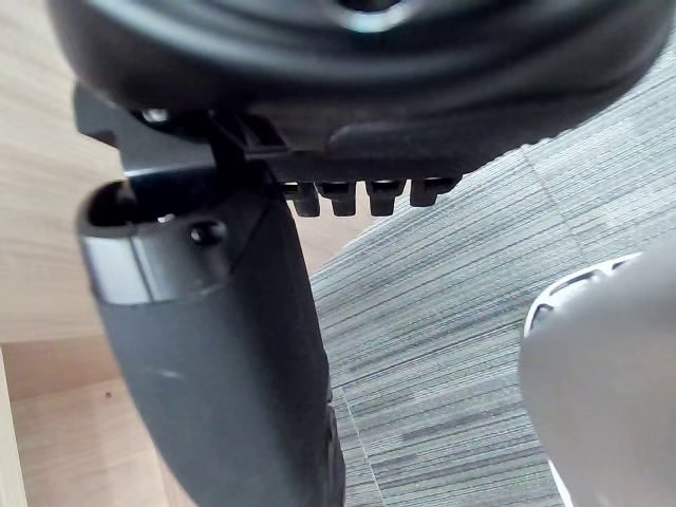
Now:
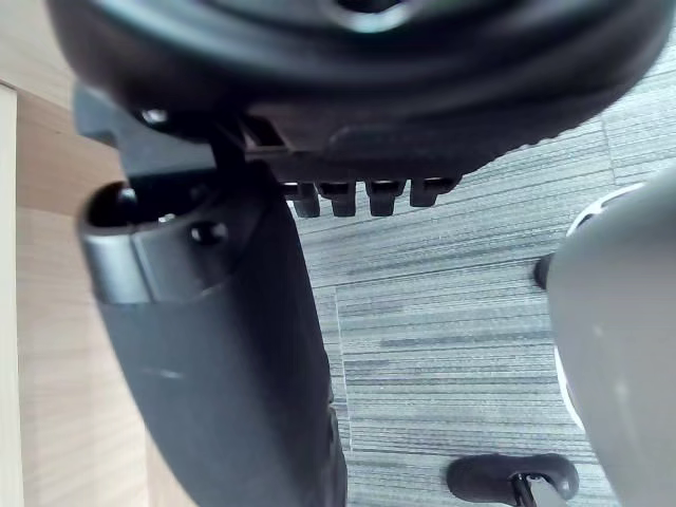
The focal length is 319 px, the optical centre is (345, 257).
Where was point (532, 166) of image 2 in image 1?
[491, 233]
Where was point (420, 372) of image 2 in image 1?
[450, 459]
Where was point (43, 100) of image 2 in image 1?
[23, 337]
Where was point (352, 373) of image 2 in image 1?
[382, 475]
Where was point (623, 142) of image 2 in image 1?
[566, 194]
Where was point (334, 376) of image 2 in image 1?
[365, 483]
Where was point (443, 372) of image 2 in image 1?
[472, 455]
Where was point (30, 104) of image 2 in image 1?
[11, 343]
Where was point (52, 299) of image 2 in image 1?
[69, 480]
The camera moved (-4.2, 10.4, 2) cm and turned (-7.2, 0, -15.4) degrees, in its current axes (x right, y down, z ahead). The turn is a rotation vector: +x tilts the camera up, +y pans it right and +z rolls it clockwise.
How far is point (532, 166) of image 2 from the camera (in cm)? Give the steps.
Same point in image 1: (491, 233)
Lens distortion: small
With the camera's turn undone = (491, 233) rotated by (7.2, 0, 15.4) degrees = (499, 233)
Disparity in y = 233 - 166 = 67 px
Pixels from centre = 233 - 257 = -24 px
Depth = (focal length * move down - pixels from centre * move ahead) / disparity = (319 * 10.4 - (-24) * 2) / 67 = (3317.6 - (-48)) / 67 = 3365.6 / 67 = 50.2 cm
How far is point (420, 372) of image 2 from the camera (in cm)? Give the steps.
Same point in image 1: (450, 459)
Lens distortion: small
With the camera's turn undone = (450, 459) rotated by (7.2, 0, 15.4) degrees = (394, 426)
Disparity in y = 426 - 372 = 54 px
Pixels from centre = 426 - 257 = 169 px
Depth = (focal length * move down - pixels from centre * move ahead) / disparity = (319 * 10.4 - 169 * 2) / 54 = (3317.6 - 338) / 54 = 2979.6 / 54 = 55.2 cm
